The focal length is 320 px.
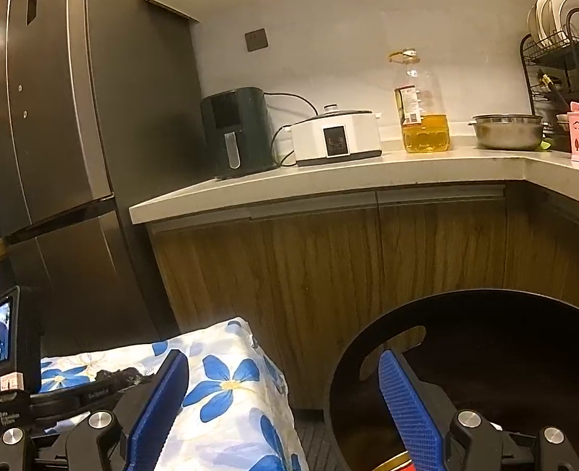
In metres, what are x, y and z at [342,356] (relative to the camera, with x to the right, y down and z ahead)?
(0.035, 0.077, 0.196)

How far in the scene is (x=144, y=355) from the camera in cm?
38.9

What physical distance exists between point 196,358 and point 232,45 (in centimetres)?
124.4

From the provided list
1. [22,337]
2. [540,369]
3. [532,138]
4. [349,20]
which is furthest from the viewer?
[349,20]

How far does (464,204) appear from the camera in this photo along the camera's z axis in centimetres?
61.7

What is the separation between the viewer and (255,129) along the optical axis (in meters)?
1.038

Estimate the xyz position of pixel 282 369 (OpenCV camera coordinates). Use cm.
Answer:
(-1.9, 37.7, 85.8)

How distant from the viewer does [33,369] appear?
14.8 centimetres

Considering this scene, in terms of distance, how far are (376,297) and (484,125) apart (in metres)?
0.669

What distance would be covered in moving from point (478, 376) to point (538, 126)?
36.65 inches

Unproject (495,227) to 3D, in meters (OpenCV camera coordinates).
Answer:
(0.453, -0.031, 0.607)

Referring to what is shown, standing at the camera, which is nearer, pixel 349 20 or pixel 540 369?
pixel 540 369

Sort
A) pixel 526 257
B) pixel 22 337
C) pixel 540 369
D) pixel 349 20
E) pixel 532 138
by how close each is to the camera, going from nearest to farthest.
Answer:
1. pixel 22 337
2. pixel 540 369
3. pixel 526 257
4. pixel 532 138
5. pixel 349 20

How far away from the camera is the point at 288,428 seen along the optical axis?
28.4cm

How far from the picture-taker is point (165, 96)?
0.997 m

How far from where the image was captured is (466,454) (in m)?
0.056

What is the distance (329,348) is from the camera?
0.797m

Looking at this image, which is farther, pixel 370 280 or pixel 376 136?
pixel 376 136

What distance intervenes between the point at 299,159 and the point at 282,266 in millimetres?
367

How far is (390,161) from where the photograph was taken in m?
0.652

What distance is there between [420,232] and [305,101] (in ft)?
2.405

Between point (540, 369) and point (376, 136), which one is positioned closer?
point (540, 369)

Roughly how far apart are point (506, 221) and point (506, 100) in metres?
0.705
